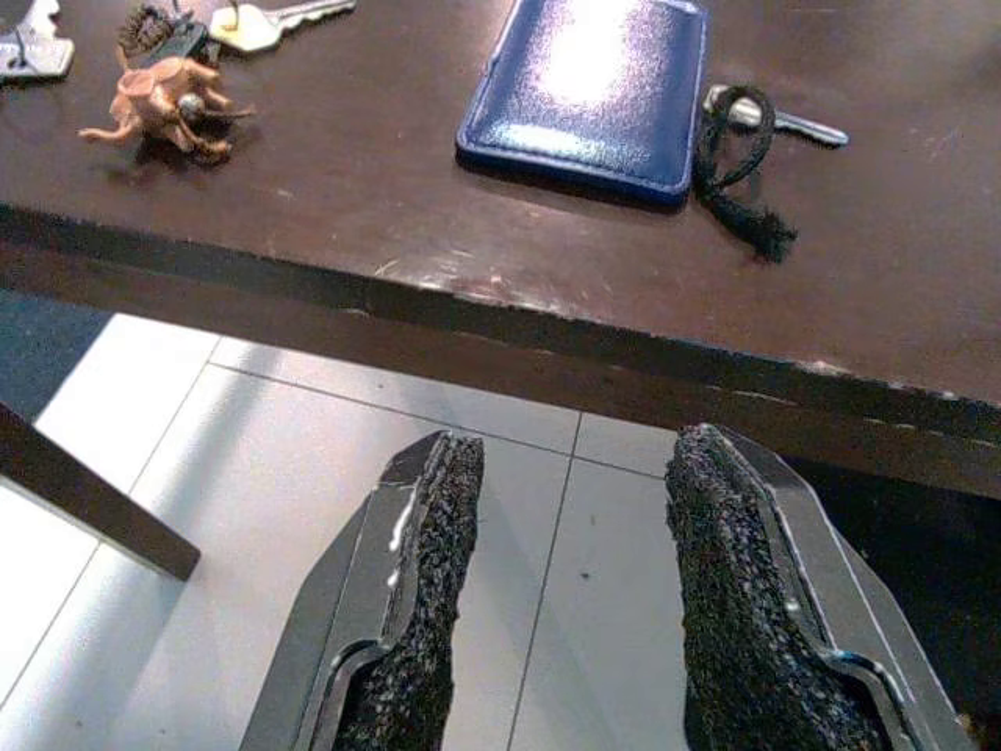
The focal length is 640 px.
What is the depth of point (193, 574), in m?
0.788
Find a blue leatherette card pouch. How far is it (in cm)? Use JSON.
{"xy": [585, 97], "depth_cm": 19.8}
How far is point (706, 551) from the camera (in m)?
0.085
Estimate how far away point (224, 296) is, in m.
0.186
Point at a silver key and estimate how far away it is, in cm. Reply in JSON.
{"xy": [745, 113], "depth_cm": 21.0}
